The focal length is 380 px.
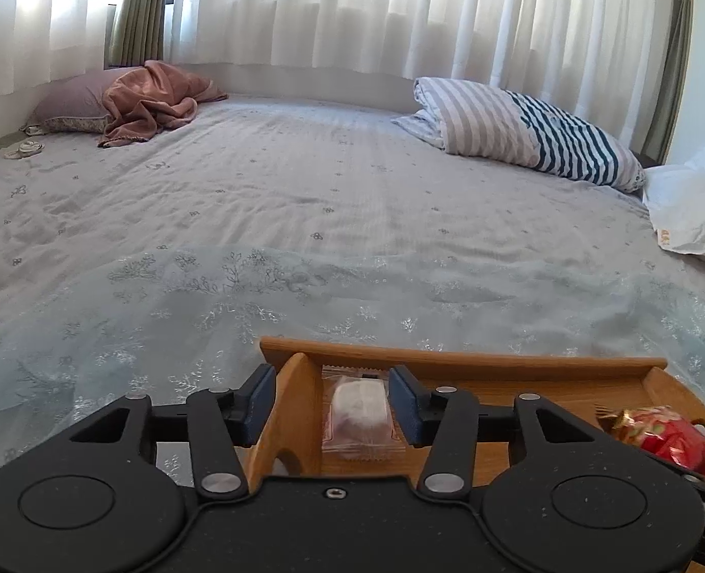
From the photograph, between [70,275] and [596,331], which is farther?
[596,331]

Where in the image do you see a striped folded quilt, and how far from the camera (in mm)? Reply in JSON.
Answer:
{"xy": [526, 128], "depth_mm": 972}

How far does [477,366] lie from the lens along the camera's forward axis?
0.24 metres

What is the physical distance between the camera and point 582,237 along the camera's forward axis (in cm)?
59.8

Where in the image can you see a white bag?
(695, 213)

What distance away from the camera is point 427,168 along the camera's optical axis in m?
0.76

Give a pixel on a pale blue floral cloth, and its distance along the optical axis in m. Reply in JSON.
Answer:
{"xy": [235, 306], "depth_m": 0.273}

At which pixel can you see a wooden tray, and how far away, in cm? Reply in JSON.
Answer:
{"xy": [465, 364], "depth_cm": 24.4}

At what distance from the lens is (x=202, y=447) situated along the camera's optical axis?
0.234 feet

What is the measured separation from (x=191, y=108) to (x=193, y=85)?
202 mm

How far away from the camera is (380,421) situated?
195mm

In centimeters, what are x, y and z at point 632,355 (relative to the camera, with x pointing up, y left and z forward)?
(-7.2, -29.1, 31.2)

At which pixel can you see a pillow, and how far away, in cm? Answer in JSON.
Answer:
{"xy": [72, 103], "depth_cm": 70.0}

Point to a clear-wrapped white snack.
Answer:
(361, 415)

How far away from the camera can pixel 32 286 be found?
25.5 cm

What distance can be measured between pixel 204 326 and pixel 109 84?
2.917 ft

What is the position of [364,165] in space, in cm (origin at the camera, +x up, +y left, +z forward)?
(22.2, -2.3, 68.0)

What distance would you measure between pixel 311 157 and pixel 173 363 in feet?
1.76

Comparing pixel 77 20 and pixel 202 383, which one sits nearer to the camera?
pixel 202 383

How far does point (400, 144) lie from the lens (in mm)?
908

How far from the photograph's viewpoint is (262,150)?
2.239 ft

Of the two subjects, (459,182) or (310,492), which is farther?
(459,182)

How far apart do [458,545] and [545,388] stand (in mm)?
248
